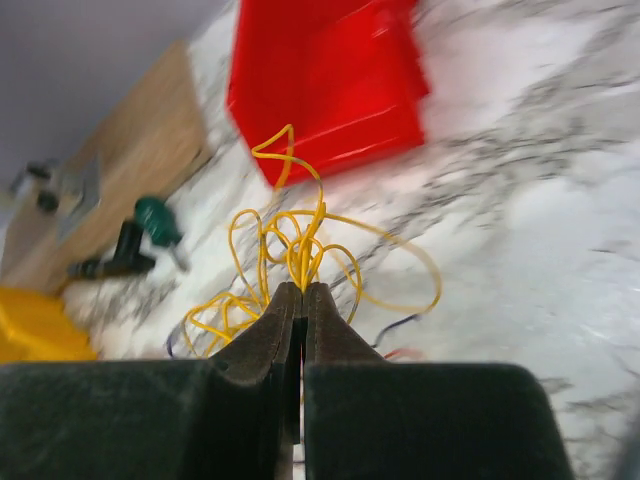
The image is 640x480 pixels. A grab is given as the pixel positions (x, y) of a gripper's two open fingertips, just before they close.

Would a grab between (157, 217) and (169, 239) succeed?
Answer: No

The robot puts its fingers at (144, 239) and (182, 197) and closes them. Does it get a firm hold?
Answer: Yes

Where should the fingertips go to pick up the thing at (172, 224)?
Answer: [[145, 235], [181, 203]]

